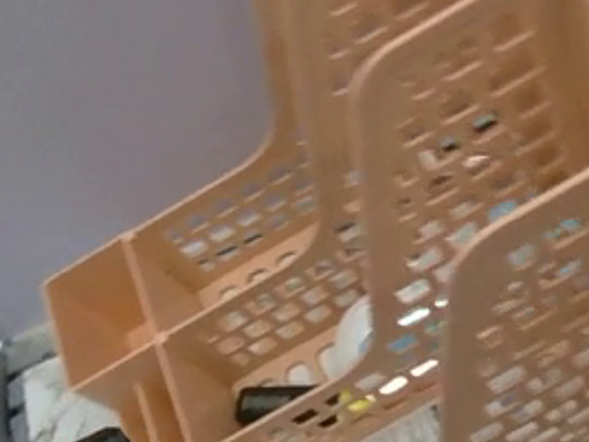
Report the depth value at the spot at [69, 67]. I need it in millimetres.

509 mm

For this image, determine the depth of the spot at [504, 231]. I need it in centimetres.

24.5 cm

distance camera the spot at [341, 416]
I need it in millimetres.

490 mm

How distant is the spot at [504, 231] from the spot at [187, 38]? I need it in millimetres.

305 mm

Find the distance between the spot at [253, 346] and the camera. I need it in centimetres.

54.9 cm

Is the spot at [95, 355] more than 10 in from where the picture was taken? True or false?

true

